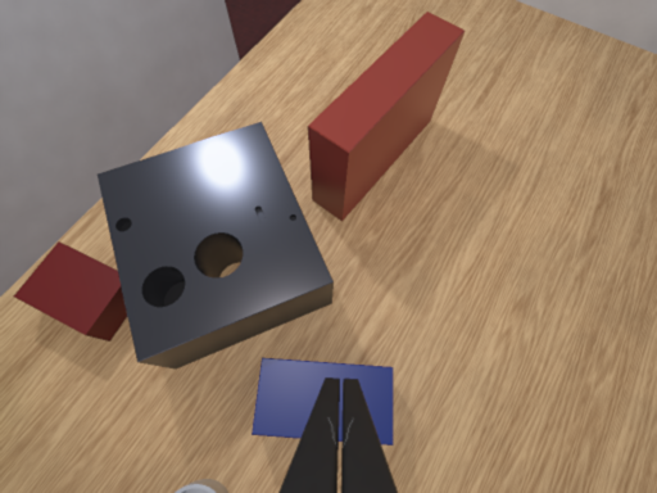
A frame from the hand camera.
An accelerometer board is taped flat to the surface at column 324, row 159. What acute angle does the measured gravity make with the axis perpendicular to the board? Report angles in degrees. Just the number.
90
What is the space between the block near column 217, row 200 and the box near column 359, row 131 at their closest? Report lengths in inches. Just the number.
1
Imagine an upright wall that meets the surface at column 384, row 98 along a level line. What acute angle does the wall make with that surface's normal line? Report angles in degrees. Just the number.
0
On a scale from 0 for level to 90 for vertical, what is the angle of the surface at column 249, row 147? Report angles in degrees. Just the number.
0
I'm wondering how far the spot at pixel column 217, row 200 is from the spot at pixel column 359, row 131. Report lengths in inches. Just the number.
5
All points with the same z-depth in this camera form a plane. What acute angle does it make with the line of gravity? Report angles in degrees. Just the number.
67
